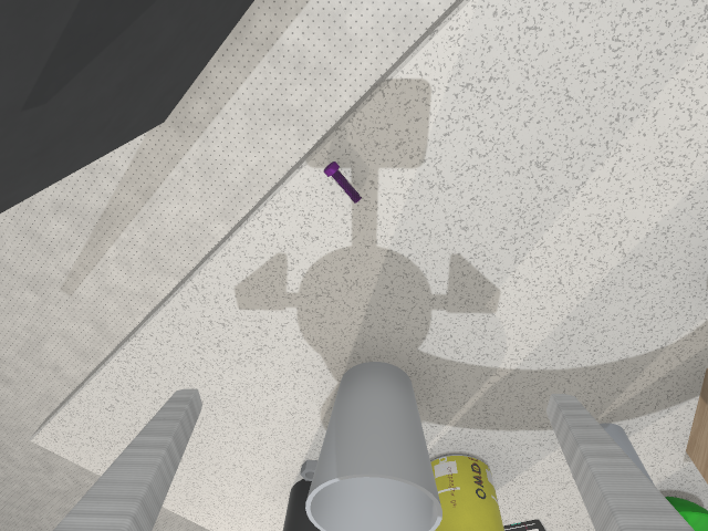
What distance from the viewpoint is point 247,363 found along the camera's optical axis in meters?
0.34

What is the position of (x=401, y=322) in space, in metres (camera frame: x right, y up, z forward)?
(0.035, -0.042, 0.310)

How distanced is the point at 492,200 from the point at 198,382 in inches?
10.98

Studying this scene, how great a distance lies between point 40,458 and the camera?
1739 millimetres

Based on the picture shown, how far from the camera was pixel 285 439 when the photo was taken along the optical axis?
395 millimetres

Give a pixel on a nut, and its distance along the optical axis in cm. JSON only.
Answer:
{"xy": [309, 469], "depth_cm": 40.1}

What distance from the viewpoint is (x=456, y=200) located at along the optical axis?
0.26m

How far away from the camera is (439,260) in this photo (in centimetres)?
28.0

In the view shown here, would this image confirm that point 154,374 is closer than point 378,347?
No

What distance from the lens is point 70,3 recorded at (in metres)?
0.34

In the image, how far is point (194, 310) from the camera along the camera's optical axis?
0.32 metres

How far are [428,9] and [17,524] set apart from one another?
9.295ft

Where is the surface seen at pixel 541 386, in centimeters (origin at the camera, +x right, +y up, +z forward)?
(15.1, -9.7, 33.7)

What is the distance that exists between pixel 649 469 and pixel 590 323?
19.8 centimetres

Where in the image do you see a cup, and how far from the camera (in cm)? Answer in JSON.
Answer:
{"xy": [378, 448], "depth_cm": 25.7}

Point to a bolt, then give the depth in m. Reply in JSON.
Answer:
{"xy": [342, 181], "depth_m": 0.247}

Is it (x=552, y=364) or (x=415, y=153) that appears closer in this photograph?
(x=415, y=153)

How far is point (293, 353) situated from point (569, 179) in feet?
0.75

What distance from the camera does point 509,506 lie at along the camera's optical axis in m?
0.43

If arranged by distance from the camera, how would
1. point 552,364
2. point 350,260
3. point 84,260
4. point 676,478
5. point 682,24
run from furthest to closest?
1. point 84,260
2. point 676,478
3. point 552,364
4. point 350,260
5. point 682,24
